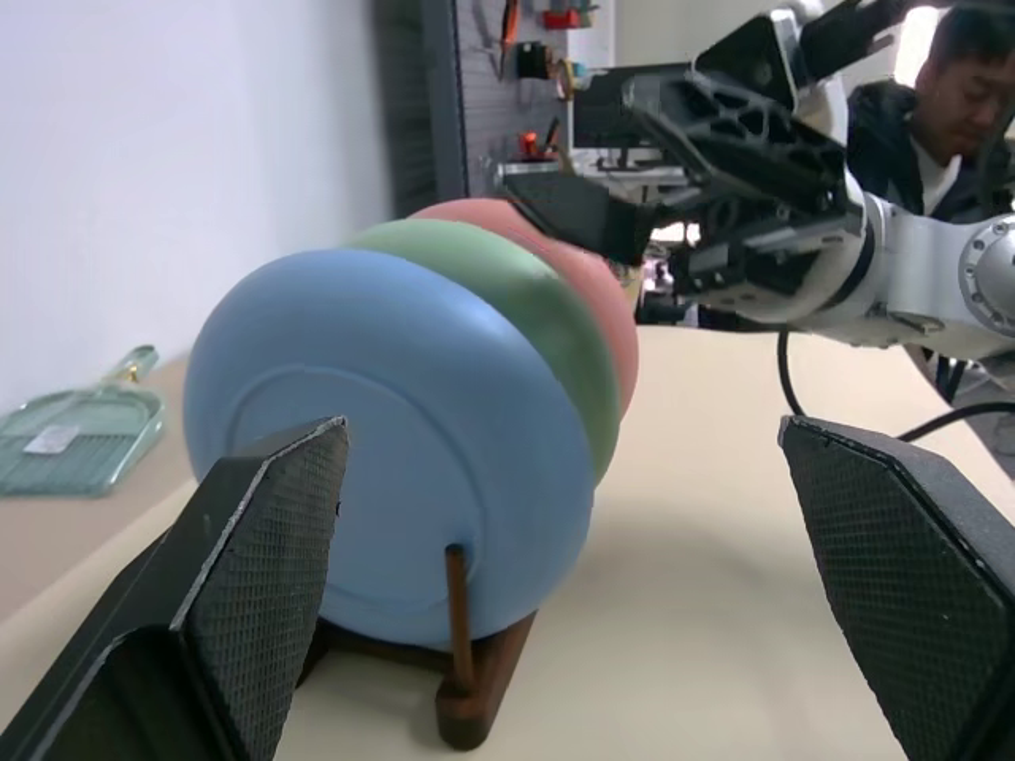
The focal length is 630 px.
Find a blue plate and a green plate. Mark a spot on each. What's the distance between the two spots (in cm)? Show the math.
Blue plate: pixel (470, 455), depth ~ 22.2 cm
Green plate: pixel (473, 257), depth ~ 28.0 cm
Gap across the image ~ 8.3 cm
Depth gap = 28.0 - 22.2 = 5.8 cm
Distance = sqrt(gap across the image**2 + depth gap**2) = sqrt(8.3**2 + 5.8**2) = 10.1 cm
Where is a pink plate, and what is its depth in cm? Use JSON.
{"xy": [576, 265], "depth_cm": 33.9}
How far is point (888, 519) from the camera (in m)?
0.073
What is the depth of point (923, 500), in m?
0.068
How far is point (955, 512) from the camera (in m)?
0.066
